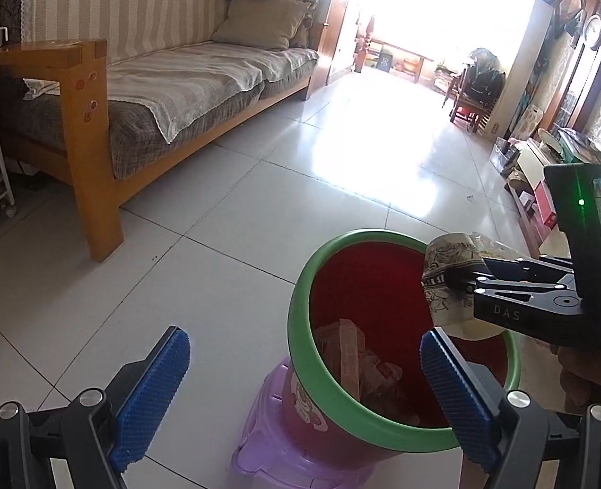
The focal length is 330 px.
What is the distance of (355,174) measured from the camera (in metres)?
1.50

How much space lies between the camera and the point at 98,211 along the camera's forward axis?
0.74 m

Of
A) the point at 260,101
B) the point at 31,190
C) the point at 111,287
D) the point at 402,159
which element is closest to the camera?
the point at 111,287

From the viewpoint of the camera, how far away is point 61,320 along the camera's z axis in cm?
64.7

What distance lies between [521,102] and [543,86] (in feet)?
1.08

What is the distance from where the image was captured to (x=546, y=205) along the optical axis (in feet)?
4.05

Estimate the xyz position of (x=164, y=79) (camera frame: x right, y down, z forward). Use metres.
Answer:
(-0.452, -0.542, 0.913)

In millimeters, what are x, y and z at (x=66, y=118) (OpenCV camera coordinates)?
(-506, -271, 533)

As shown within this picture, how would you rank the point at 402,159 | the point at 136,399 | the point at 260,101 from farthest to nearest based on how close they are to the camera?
the point at 402,159, the point at 260,101, the point at 136,399

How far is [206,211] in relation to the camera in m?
1.07

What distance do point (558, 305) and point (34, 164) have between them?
1334 millimetres

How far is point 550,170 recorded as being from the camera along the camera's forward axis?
0.452 ft

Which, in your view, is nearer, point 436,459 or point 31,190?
point 436,459

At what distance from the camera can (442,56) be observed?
3.73 m

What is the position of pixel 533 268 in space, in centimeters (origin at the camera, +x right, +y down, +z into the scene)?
(19.4, 2.0, 22.2)

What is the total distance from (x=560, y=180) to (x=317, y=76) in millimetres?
2463

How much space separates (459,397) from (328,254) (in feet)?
0.80

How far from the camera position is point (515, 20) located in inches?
85.33

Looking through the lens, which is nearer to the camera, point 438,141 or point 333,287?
point 333,287

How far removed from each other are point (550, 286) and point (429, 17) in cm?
465.2

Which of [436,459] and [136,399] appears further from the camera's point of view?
[436,459]

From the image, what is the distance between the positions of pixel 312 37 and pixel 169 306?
1.94 m

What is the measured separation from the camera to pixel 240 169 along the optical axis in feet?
4.30
